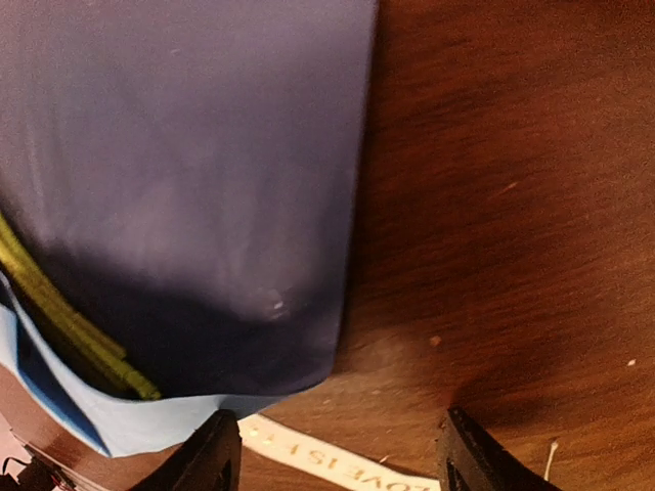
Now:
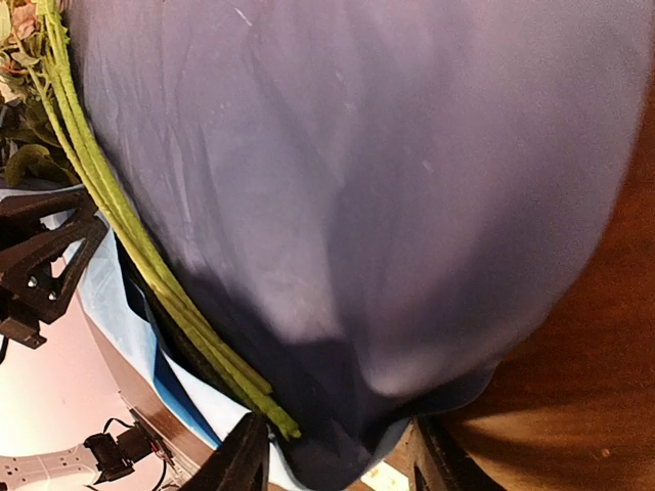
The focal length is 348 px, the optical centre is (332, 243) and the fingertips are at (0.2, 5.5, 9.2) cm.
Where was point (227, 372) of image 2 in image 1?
[86, 345]
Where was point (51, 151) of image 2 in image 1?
out of view
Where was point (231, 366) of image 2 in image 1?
[88, 337]
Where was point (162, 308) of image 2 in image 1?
[21, 289]
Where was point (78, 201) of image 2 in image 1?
out of view
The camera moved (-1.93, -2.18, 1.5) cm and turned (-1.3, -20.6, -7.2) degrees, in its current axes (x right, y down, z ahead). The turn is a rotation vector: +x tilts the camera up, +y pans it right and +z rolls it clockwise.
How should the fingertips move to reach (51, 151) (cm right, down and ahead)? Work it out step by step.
In image 1: out of view, so can't triangulate
Depth: about 19.7 cm
Right of the camera: about -21.3 cm
Down from the camera: about -7.0 cm
Offset = (right, down, depth) - fingertips = (-21.3, -7.0, 19.7) - (0.2, 5.5, 9.2) = (-21.5, -12.5, 10.5) cm
If I closed now, would that point be between the fingertips? no
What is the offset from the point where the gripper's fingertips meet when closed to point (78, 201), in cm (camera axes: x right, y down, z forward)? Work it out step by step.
In image 1: out of view, so can't triangulate
Depth: about 19.4 cm
Right of the camera: about -17.5 cm
Down from the camera: about -2.9 cm
Offset = (right, down, depth) - fingertips = (-17.5, -2.9, 19.4) - (0.2, 5.5, 9.2) = (-17.7, -8.4, 10.2) cm
If I closed now, would that point be between the fingertips? no
